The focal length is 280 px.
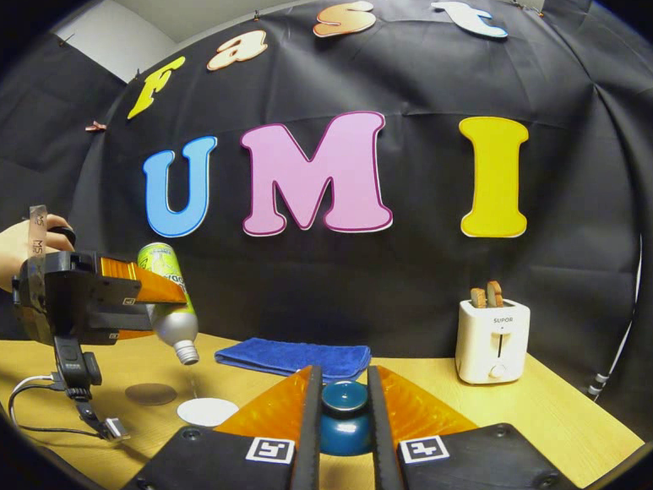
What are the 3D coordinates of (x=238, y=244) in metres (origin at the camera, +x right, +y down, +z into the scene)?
(-0.237, -0.002, 0.706)

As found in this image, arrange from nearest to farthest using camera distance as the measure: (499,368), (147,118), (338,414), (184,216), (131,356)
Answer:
(338,414)
(499,368)
(131,356)
(184,216)
(147,118)

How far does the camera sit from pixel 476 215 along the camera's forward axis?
0.49 meters

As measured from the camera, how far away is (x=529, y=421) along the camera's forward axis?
0.676ft

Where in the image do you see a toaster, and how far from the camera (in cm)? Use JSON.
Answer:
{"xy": [493, 339], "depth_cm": 35.3}

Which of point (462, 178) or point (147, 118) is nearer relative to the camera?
point (462, 178)

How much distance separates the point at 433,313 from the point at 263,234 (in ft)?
1.53

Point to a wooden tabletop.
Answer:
(544, 413)

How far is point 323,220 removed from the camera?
2.054ft

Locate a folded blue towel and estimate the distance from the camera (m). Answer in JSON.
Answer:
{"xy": [295, 357], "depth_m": 0.584}

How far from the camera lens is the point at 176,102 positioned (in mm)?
842

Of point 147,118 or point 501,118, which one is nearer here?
point 501,118

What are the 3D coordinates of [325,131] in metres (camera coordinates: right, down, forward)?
(-0.006, -0.319, 0.618)

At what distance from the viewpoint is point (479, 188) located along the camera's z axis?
19.15 inches

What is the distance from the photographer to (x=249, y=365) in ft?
1.80

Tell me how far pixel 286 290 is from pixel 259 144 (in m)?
0.45

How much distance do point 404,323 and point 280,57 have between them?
1.00 meters

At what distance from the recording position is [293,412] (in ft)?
0.29

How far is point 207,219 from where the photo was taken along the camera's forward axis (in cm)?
73.2

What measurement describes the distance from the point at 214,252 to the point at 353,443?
0.73 meters
